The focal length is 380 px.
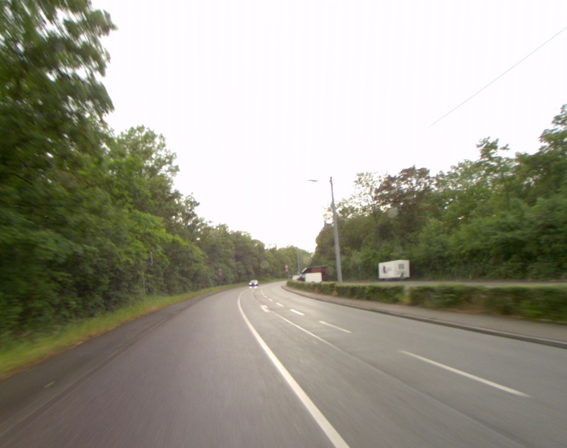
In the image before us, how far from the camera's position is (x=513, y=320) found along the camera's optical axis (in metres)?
11.9

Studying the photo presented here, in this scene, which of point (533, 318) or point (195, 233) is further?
point (195, 233)

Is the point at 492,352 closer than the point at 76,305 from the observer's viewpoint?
Yes

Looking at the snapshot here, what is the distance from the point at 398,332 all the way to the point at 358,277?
64.2 metres

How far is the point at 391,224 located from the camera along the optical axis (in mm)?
74575

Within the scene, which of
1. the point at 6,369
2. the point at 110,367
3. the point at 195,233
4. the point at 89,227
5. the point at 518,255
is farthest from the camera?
the point at 195,233

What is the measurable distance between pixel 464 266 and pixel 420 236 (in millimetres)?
17665

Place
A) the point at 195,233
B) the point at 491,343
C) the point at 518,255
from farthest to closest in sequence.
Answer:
the point at 195,233
the point at 518,255
the point at 491,343

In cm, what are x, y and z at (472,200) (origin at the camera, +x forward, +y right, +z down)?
(5742, 2399, -247)

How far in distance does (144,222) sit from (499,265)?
113 ft

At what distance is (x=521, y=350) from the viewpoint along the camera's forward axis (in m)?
8.93

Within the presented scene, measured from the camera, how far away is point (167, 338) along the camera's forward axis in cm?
1057

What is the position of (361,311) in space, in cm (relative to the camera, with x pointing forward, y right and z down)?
(1893, 354, 425)

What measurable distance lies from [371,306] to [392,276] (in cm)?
4010

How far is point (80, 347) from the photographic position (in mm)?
8642

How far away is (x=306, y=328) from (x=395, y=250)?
55559 millimetres

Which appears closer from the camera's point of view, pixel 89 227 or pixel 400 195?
pixel 89 227

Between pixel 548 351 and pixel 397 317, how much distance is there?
680 centimetres

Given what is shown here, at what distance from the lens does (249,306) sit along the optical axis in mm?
23217

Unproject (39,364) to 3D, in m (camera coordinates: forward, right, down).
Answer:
(6.43, -4.80, 2.71)

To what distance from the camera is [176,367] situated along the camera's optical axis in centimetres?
697

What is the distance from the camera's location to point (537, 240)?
110 ft

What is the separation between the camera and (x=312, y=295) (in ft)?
106
